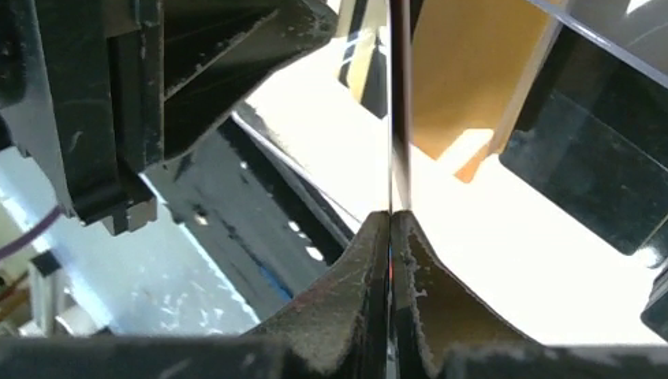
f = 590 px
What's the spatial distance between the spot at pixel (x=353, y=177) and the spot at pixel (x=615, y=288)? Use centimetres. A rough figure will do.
13

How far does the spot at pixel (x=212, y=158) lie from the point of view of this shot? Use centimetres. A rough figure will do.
36

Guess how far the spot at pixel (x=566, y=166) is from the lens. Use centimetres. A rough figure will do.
19

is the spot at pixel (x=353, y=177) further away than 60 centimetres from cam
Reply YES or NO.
NO

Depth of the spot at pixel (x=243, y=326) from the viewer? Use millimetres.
458

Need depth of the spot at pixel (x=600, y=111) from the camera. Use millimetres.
170

